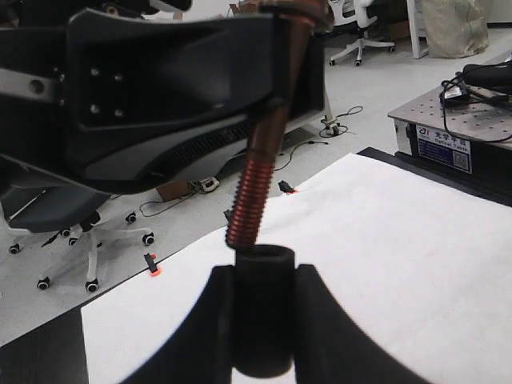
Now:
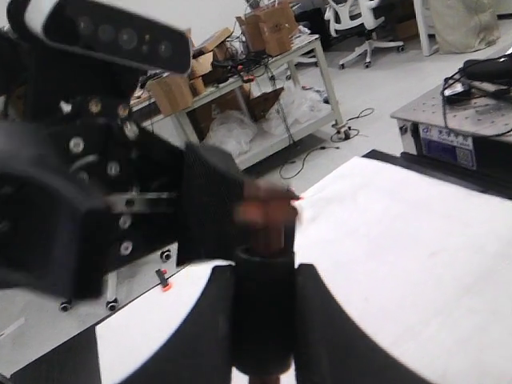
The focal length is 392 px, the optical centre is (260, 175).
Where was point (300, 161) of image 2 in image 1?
[288, 154]
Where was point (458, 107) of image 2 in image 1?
[455, 111]
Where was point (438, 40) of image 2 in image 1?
[428, 43]
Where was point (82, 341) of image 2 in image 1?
[66, 322]
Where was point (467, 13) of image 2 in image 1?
[458, 19]
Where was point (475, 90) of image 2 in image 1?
[473, 95]
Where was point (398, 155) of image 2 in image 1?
[393, 155]
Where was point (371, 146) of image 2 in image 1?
[361, 143]
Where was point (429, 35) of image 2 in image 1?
[420, 38]
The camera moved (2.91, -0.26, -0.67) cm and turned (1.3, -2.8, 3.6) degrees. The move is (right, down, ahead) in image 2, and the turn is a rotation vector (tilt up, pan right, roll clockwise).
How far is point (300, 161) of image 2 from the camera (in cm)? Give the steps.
Same point in image 1: (288, 154)
Lens distortion: small
Without the rotation = (288, 154) rotated by (-1.3, 2.8, -3.6) degrees = (306, 161)
Shift in x = 306 − 300 = 6 px, too small to triangulate
Estimated depth ≈ 262.9 cm
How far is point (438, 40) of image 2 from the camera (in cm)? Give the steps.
Same point in image 1: (428, 43)
Lens distortion: small
Without the rotation = (428, 43) rotated by (-1.3, 2.8, -3.6) degrees = (441, 39)
Shift in x = 441 − 438 = 3 px, too small to triangulate
Estimated depth ≈ 304.6 cm
